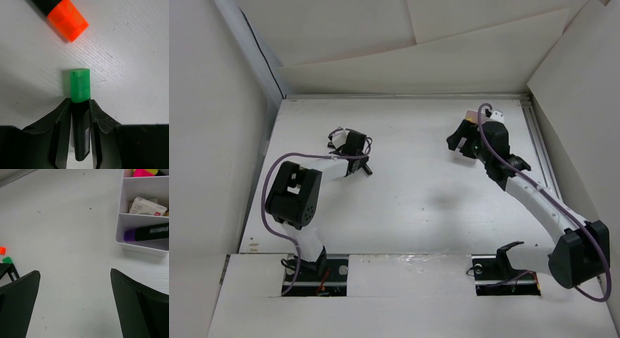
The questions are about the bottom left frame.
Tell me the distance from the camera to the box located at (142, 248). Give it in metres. 0.247 meters
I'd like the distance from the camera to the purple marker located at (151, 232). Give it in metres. 0.246 meters
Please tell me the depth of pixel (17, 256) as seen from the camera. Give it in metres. 0.460 meters
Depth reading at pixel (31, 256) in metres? 0.435 meters
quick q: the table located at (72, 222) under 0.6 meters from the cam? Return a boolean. True
